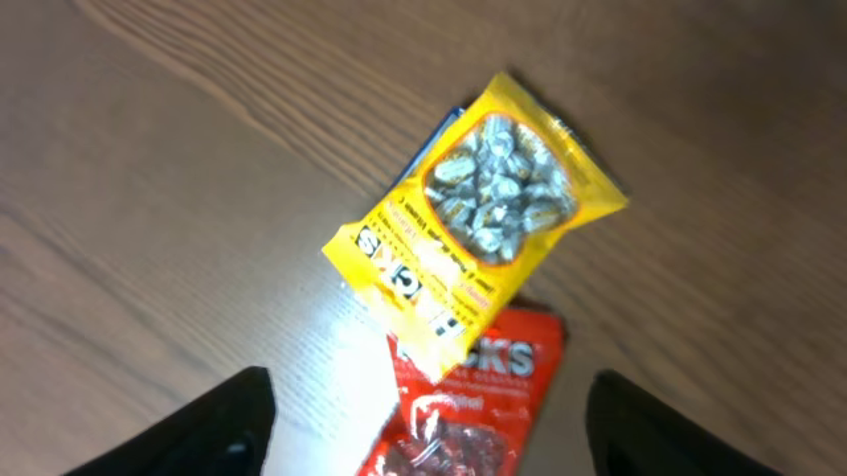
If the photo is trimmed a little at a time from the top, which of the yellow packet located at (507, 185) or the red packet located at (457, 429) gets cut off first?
The yellow packet.
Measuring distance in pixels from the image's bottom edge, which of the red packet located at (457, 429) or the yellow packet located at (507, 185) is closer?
The red packet.
